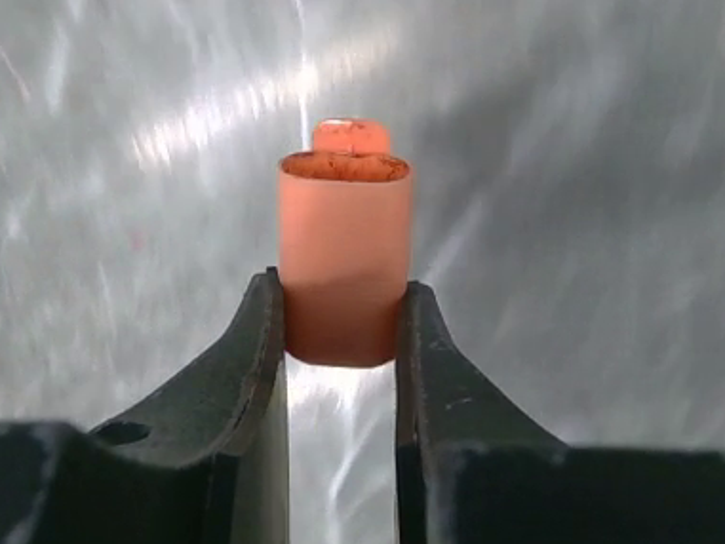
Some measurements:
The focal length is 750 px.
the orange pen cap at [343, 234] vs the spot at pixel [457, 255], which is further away I think the spot at pixel [457, 255].
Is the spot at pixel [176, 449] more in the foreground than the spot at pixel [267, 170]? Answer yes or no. Yes.
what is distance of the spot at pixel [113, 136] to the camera The camera is 22.8 centimetres from the spot at pixel [113, 136].
